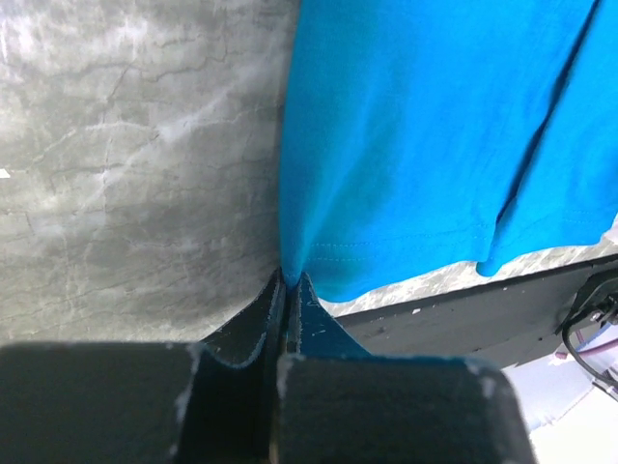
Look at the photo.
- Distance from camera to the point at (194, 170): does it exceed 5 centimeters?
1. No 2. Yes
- 2. Yes
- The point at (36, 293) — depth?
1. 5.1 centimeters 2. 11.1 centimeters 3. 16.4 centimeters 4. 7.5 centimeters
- 2. 11.1 centimeters
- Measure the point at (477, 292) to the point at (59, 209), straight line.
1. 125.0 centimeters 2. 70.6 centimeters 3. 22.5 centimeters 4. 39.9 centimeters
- 3. 22.5 centimeters
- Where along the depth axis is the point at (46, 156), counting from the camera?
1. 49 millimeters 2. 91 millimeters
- 2. 91 millimeters
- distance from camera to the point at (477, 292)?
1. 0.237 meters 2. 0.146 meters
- 1. 0.237 meters
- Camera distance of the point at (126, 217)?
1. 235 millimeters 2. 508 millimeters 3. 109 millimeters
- 3. 109 millimeters
